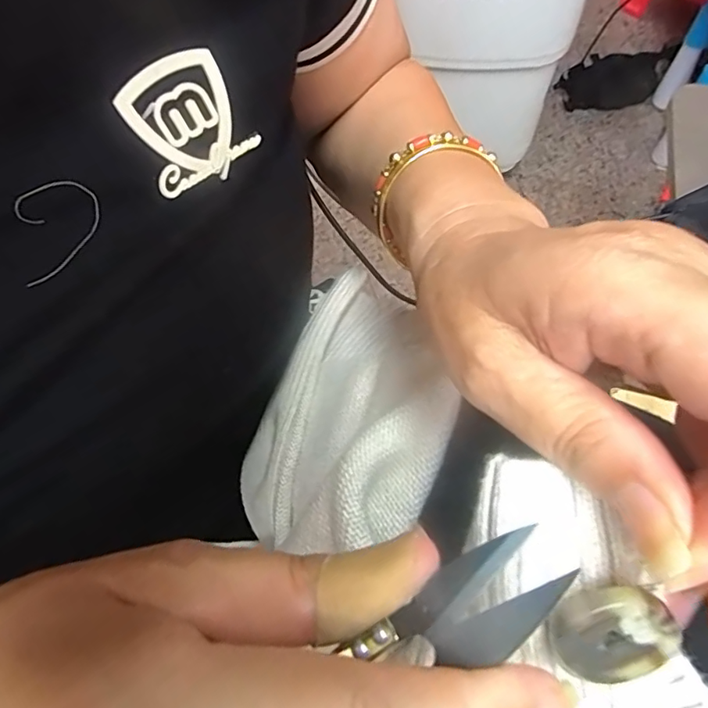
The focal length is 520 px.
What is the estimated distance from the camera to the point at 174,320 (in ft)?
0.592

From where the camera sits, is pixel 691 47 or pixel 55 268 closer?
pixel 55 268

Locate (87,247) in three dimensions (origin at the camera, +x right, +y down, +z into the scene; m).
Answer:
(-0.084, -0.033, 0.163)

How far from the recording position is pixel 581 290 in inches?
4.34

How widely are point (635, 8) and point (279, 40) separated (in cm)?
172.3

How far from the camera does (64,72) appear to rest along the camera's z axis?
13.9 cm

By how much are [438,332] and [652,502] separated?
0.229 ft

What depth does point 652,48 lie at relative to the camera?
138.8 cm

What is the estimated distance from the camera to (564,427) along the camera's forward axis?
0.385 ft

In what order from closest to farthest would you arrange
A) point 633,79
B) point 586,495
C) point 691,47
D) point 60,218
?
point 586,495 < point 60,218 < point 691,47 < point 633,79

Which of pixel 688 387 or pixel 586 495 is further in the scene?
pixel 586 495

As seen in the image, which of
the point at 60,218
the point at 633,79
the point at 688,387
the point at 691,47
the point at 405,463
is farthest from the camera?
the point at 633,79

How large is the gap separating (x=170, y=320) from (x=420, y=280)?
8.7cm

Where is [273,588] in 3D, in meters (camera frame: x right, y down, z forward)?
(-0.017, 0.049, 0.107)

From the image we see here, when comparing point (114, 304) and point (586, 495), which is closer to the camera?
point (586, 495)

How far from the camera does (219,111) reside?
16.5cm

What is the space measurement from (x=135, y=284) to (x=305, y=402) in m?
0.121

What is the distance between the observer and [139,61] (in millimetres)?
149

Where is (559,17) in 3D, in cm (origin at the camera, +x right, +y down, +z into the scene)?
(33.7, -55.3, 85.1)

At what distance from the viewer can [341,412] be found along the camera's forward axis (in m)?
0.252

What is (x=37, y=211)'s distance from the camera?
15.1 centimetres

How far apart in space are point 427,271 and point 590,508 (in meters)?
0.085
